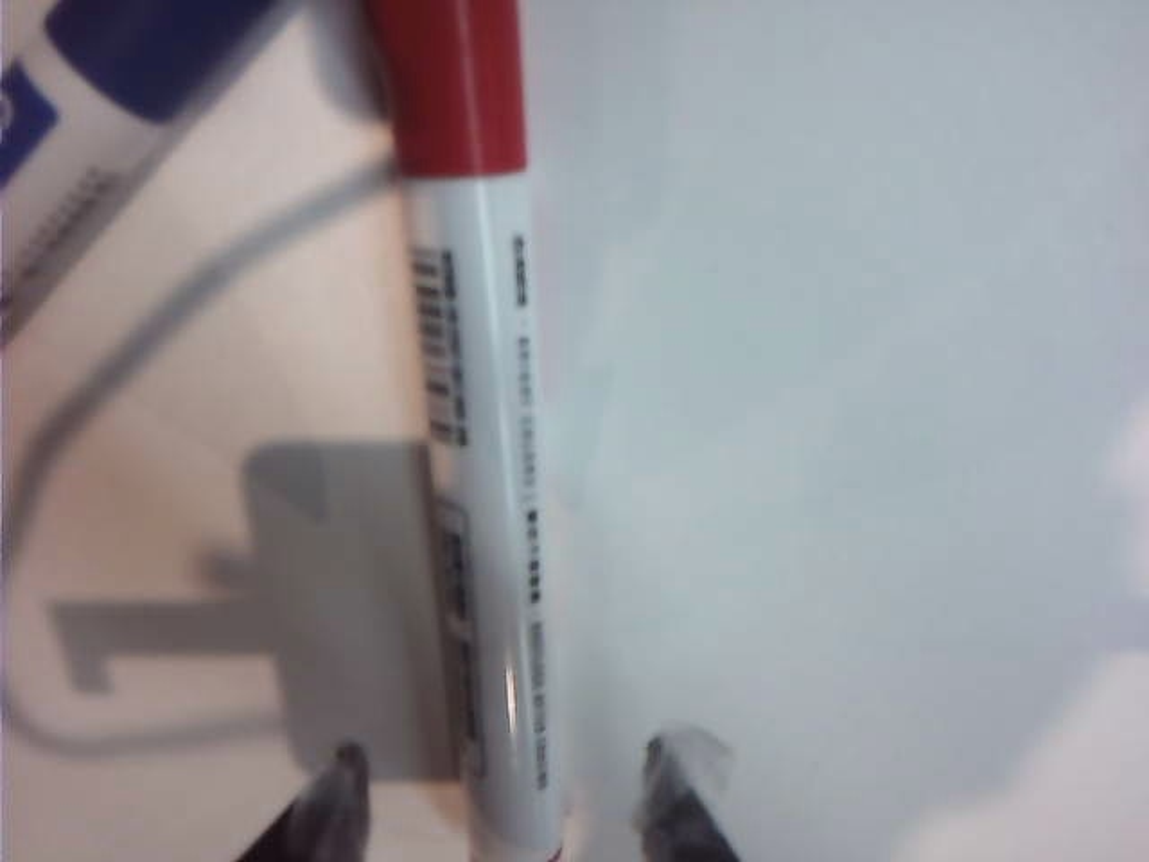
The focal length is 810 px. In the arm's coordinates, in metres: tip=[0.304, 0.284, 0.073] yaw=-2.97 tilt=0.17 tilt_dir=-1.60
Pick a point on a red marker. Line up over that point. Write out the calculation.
Red marker: at (487, 451)
Going straight down, the gripper lands at: (521, 620)
Gap right in the picture ≈ -0.004 m
Gap up in the picture ≈ 0.026 m
Picture right, in the arm's axes = (cos(yaw), sin(yaw)) = (cos(-2.97), sin(-2.97)) = (-0.985, -0.171)
Picture up, in the arm's axes = (-sin(yaw), cos(yaw)) = (0.171, -0.985)
Move = gap right × picture right + gap up × picture up = -0.004 × (-0.985, -0.171) + 0.026 × (0.171, -0.985) = (0.008, -0.025) m
New position = tip + move = (0.304, 0.284) + (0.008, -0.025) = (0.312, 0.259) m
Length of the move = √(0.008² + (-0.025)²) = 0.026 m
Lined up already (within 0.02 m)? 0.026 ≥ 0.02, so no
